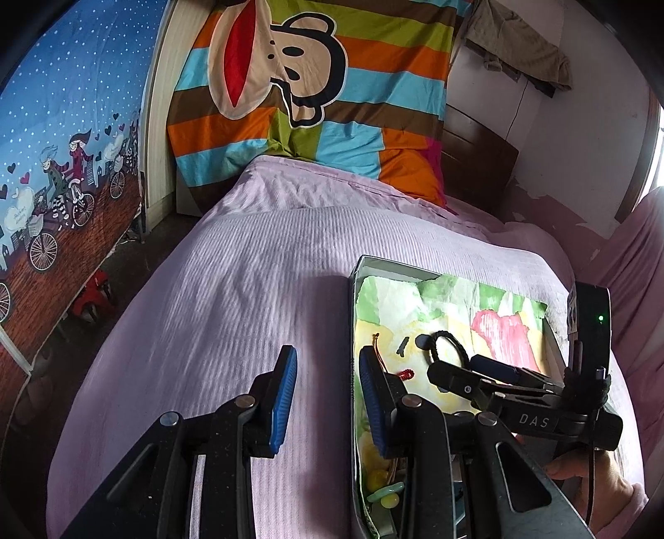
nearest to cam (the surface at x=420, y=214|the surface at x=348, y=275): the surface at x=348, y=275
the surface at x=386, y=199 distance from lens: 90.2 centimeters
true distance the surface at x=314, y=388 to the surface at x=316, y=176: 84.4 centimeters
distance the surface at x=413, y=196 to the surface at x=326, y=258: 87.8 centimeters
